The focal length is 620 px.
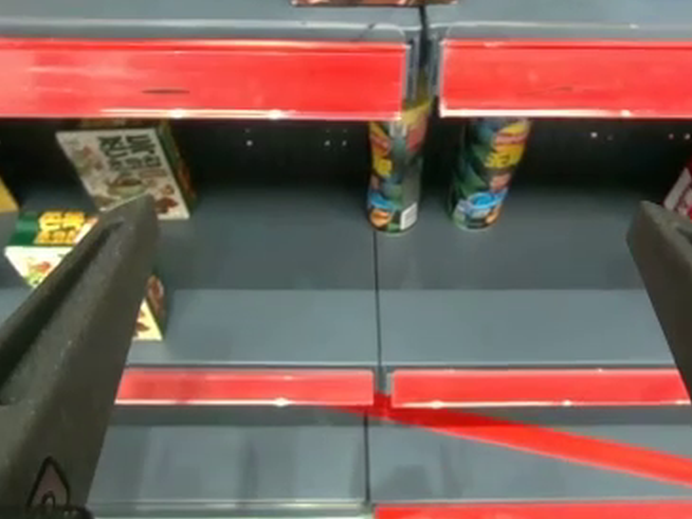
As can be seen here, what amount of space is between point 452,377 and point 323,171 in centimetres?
29.6

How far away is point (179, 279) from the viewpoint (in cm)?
68.1

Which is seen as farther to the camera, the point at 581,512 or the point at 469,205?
the point at 581,512

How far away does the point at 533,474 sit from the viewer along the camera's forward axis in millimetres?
914

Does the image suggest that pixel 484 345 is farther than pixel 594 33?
Yes

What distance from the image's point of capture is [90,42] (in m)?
0.32

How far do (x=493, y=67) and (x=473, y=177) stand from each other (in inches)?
13.45

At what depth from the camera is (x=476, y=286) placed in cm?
66.9

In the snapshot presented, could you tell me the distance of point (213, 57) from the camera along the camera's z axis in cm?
32.3

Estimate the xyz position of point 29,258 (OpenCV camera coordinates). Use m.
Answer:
(-0.280, -0.001, 0.551)

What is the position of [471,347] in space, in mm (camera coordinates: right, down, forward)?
(127, 89, 630)

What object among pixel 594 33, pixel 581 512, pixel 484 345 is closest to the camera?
pixel 594 33

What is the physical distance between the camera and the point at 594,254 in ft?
2.27

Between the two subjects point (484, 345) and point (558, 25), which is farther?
point (484, 345)

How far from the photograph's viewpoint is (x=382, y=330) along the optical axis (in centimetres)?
64.1

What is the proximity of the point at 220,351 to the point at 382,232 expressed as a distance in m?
0.22

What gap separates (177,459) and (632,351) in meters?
0.66

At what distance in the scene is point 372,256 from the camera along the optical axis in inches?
27.14

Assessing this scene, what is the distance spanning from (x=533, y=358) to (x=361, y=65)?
405 millimetres

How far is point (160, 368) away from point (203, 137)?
0.29m

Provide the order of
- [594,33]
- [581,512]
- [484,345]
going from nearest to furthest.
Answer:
[594,33] < [484,345] < [581,512]

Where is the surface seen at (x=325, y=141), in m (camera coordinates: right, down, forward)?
(-0.026, -0.150, 0.777)

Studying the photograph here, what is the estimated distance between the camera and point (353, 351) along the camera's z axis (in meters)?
0.63
